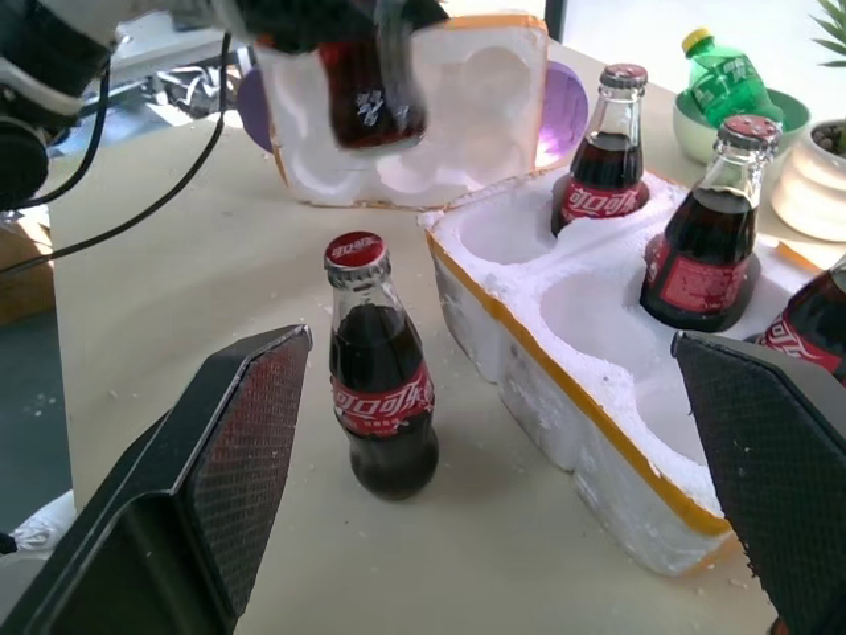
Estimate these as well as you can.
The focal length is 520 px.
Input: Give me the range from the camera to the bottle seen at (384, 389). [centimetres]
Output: 25.6 cm
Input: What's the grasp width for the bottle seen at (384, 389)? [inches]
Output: 1.8 in
